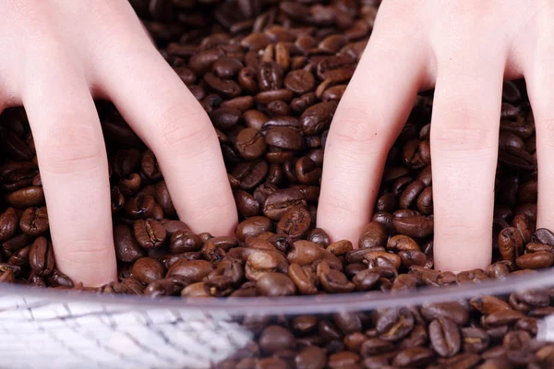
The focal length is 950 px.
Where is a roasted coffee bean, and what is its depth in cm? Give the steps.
Location: (190, 270)
Edges: (167, 272), (213, 268)
Size in pixels = √((213 - 167)² + (272 - 268)²) = 46 px
Physical size ≈ 1.2 cm
Depth = focal length · physical size / size in pixels = 950 · 1.2 / 46 = 24.8 cm
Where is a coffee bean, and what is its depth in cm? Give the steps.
Location: (446, 312)
Edges: (421, 309), (468, 315)
Size in pixels = √((468 - 421)² + (315 - 309)²) = 47 px
Physical size ≈ 1.0 cm
Depth = focal length · physical size / size in pixels = 950 · 1.0 / 47 = 20.2 cm
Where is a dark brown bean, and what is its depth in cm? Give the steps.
Location: (42, 256)
Edges: (40, 237), (42, 276)
Size in pixels = √((42 - 40)² + (276 - 237)²) = 39 px
Physical size ≈ 1.0 cm
Depth = focal length · physical size / size in pixels = 950 · 1.0 / 39 = 24.4 cm
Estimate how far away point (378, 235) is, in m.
0.256
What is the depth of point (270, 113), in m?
0.299
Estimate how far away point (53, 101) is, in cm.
25.1
